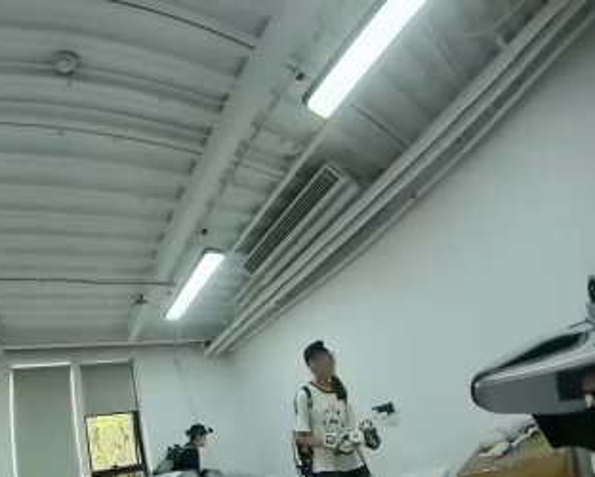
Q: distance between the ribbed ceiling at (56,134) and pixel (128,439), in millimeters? 3507 mm
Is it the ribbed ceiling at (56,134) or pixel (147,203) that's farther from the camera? pixel (147,203)
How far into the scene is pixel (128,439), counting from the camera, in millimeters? 2558 mm
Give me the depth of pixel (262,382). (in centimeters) 352.4 cm
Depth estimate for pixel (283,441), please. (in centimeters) 303.8 cm
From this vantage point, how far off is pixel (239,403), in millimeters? 3685 mm
